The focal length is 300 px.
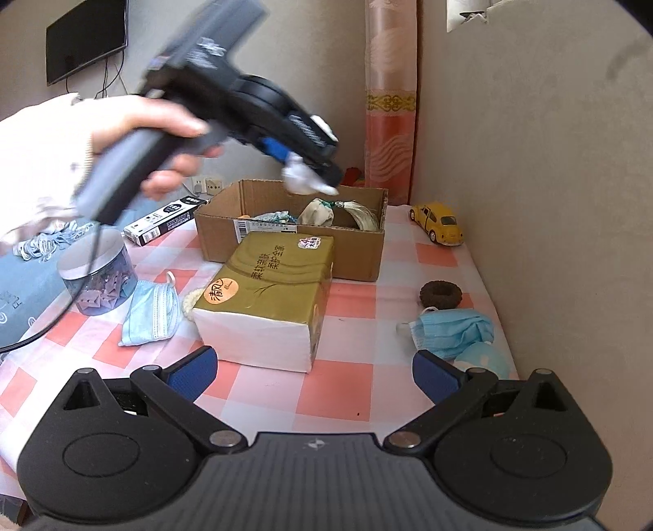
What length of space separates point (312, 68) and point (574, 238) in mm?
1232

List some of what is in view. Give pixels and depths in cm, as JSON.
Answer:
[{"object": "single tissue pack", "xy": [269, 294], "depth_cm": 23.2}, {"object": "counter", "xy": [347, 387], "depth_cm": 23.0}, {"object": "open cardboard box", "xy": [294, 228], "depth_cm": 32.1}]

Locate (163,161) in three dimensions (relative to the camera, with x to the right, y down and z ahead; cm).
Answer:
(-10.3, -8.0, 17.5)

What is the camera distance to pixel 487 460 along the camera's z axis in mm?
43

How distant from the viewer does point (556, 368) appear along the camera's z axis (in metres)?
0.176

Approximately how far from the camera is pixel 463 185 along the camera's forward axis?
435 mm

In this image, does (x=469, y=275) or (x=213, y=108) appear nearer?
(x=213, y=108)

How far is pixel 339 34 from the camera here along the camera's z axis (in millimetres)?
937

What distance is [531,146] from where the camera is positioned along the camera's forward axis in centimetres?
22.5

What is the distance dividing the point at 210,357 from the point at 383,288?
0.804ft

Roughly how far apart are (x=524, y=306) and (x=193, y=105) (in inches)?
12.72

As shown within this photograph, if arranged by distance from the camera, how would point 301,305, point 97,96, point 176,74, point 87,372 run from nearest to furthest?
point 87,372 → point 176,74 → point 301,305 → point 97,96

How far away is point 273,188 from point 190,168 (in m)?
0.257

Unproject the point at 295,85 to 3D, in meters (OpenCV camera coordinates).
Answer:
(-0.088, -0.819, 1.092)

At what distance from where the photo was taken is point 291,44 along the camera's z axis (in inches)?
38.64

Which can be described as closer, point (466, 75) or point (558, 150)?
point (558, 150)

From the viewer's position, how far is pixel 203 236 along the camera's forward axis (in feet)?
1.170

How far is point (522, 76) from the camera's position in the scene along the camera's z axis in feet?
0.691
